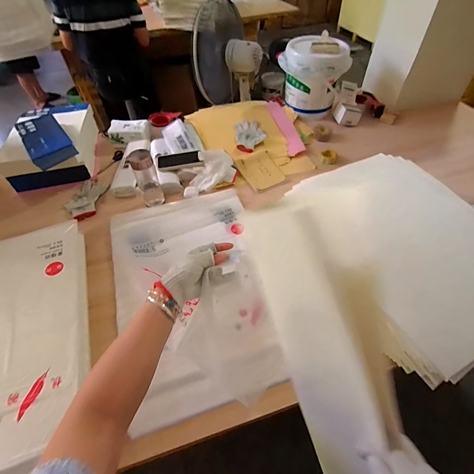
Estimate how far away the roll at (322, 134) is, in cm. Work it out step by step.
Edges: (313, 133), (331, 133)
True size ~ 7.9 cm
Apparent size = 331 - 313 = 18 px
Focal length ~ 280 px
Depth = focal length * true size / apparent size = 280 * 7.9 / 18 = 122.9 cm
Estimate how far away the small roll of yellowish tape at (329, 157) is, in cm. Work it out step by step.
Edges: (319, 157), (338, 157)
True size ~ 7.3 cm
Apparent size = 338 - 319 = 19 px
Depth = focal length * true size / apparent size = 280 * 7.3 / 19 = 107.6 cm
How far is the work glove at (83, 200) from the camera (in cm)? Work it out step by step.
Edges: (102, 183), (72, 218)
True size ~ 15.7 cm
Apparent size = sqrt((102 - 72)**2 + (218 - 183)**2) = 46 px
Depth = focal length * true size / apparent size = 280 * 15.7 / 46 = 95.6 cm
